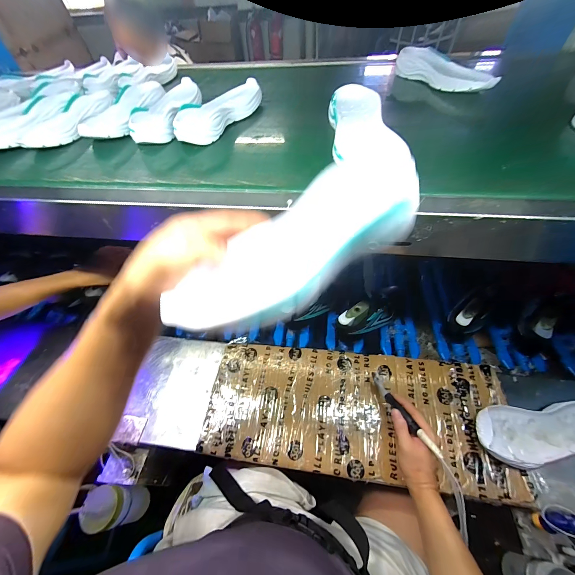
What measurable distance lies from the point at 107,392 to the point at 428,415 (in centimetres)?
55.9

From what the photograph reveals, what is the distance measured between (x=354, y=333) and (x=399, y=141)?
40.2 centimetres

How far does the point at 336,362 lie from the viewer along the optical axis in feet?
1.95

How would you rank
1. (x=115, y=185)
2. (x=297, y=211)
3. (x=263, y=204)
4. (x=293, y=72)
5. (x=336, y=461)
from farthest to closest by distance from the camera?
(x=293, y=72) > (x=336, y=461) > (x=115, y=185) > (x=263, y=204) > (x=297, y=211)

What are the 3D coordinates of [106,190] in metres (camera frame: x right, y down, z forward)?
(-0.285, -0.153, 0.404)

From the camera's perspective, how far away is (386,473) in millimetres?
476

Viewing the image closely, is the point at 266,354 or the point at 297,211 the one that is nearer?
the point at 297,211

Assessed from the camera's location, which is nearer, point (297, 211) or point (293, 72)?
point (297, 211)

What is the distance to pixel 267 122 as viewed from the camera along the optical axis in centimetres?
54.0

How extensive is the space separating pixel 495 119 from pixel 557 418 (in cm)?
92.6

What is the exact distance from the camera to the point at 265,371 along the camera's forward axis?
0.59m

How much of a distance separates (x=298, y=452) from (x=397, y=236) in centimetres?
45.8

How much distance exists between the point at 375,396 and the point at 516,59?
1.11 meters

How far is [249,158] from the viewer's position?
448 millimetres

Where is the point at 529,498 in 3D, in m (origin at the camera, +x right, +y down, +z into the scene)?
(0.415, 0.362, 0.440)

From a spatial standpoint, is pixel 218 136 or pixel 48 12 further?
pixel 48 12

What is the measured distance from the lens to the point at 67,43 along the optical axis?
150.9cm

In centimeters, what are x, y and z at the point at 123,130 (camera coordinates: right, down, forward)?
(-32.7, -31.2, 51.3)

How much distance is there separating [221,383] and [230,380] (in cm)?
2.2

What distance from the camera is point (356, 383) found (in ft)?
1.85

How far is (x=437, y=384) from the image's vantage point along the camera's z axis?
0.55 m

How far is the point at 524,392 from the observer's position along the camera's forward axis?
0.55m

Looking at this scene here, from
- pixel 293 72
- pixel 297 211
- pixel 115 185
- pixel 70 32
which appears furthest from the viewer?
pixel 70 32
